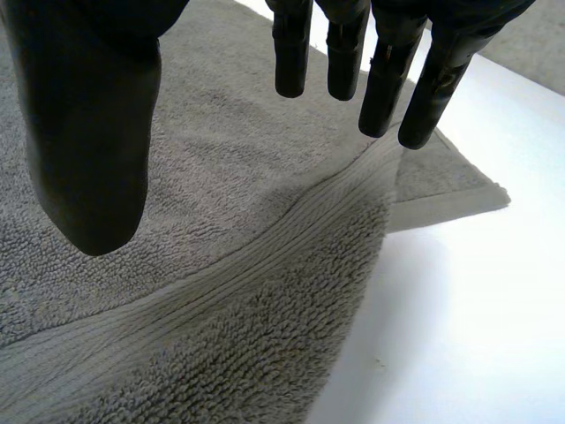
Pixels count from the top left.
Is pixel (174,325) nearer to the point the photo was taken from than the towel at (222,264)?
Yes
